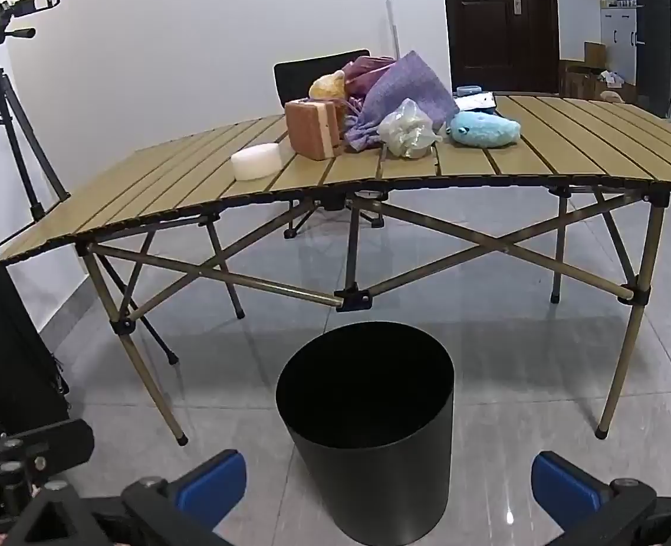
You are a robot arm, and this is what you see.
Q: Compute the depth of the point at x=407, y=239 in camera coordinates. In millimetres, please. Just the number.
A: 1410
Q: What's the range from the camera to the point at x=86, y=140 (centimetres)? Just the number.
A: 226.5
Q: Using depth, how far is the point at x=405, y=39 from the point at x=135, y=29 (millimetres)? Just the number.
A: 1394
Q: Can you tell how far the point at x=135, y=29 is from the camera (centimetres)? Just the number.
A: 191.0
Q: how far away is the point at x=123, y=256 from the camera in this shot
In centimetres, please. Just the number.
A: 59.9
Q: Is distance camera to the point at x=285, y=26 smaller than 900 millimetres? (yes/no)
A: No.
